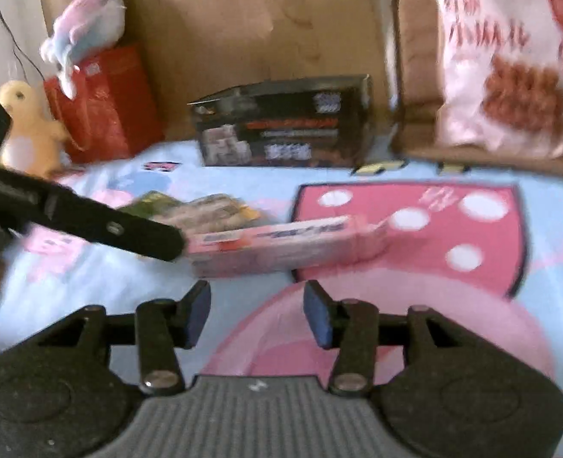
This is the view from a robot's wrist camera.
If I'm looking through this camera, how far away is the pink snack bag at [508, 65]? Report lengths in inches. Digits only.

9.0

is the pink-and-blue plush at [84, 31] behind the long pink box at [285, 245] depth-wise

yes

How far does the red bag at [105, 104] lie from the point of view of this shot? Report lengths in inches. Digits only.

17.7

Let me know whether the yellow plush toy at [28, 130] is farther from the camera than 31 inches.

no

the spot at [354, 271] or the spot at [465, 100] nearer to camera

spot at [354, 271]

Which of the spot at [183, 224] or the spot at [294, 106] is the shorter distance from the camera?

spot at [183, 224]

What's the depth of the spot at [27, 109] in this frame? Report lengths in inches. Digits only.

16.5

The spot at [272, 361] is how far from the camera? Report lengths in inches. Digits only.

5.8

